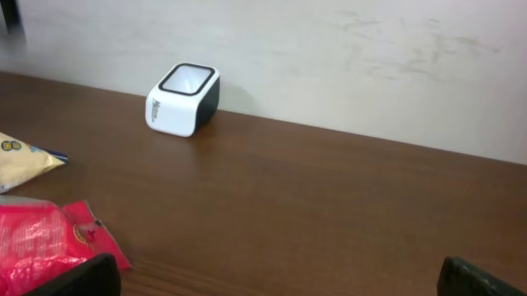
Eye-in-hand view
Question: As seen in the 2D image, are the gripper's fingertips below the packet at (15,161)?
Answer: Yes.

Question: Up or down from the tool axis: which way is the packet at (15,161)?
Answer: Down.

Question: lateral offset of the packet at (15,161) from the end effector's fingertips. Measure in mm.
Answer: Left: 298 mm.

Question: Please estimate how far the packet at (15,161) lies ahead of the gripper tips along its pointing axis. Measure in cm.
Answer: ~25.6 cm.

